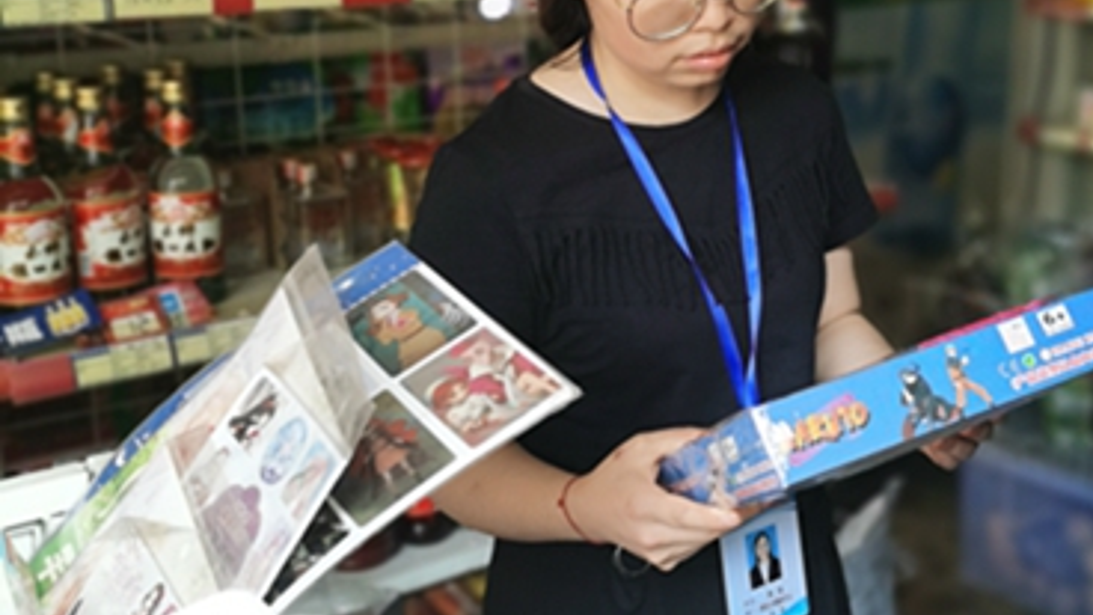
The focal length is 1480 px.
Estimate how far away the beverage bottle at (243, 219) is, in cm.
185.2
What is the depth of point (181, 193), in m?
1.58
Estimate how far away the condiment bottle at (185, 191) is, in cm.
162.3
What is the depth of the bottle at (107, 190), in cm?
159.4
